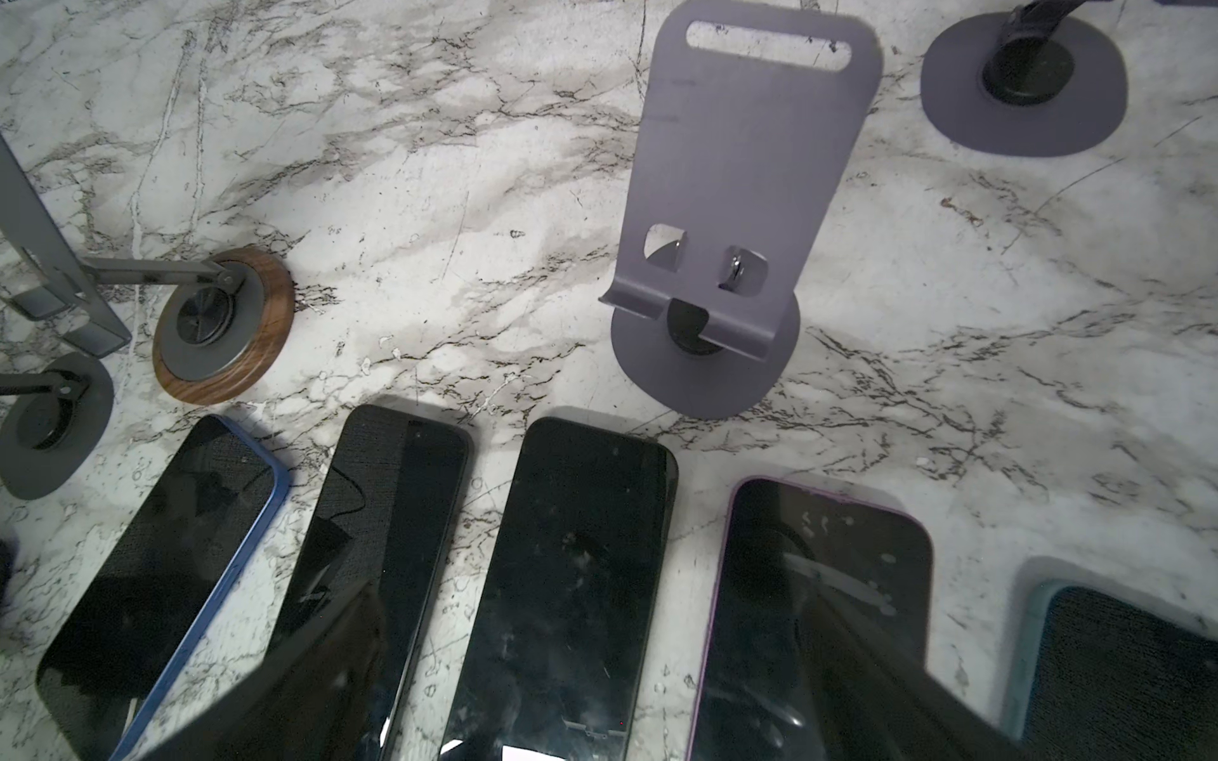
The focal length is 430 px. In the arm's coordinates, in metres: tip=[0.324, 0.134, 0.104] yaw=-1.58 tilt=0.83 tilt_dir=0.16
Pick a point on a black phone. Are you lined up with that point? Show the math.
Black phone: pixel (378, 534)
Going straight down, the gripper lands at: (635, 579)
Error right in the image ≈ -0.121 m
Error up in the image ≈ 0.016 m
Image right, in the arm's axes = (cos(yaw), sin(yaw)) = (cos(-1.58), sin(-1.58)) = (-0.009, -1.000)
Image up, in the arm's axes = (-sin(yaw), cos(yaw)) = (1.000, -0.009)
Move = error right * image right + error up * image up = -0.121 * (-0.009, -1.000) + 0.016 * (1.000, -0.009) = (0.017, 0.121) m
New position = tip + move = (0.324, 0.134) + (0.017, 0.121) = (0.341, 0.255) m
Length of the move = sqrt(0.017^2 + 0.121^2) = 0.122 m
Lined up (within 0.02 m)? 0.122 >= 0.02, so no
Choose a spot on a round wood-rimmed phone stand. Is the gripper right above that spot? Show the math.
Round wood-rimmed phone stand: pixel (222, 334)
Going straight down, the gripper lands at: (635, 579)
Error right in the image ≈ -0.238 m
Error up in the image ≈ 0.118 m
Image right, in the arm's axes = (cos(yaw), sin(yaw)) = (cos(-1.58), sin(-1.58)) = (-0.009, -1.000)
Image up, in the arm's axes = (-sin(yaw), cos(yaw)) = (1.000, -0.009)
Move = error right * image right + error up * image up = -0.238 * (-0.009, -1.000) + 0.118 * (1.000, -0.009) = (0.120, 0.237) m
New position = tip + move = (0.324, 0.134) + (0.120, 0.237) = (0.444, 0.371) m
Length of the move = sqrt(0.120^2 + 0.237^2) = 0.266 m
Lined up (within 0.02 m)? 0.266 >= 0.02, so no
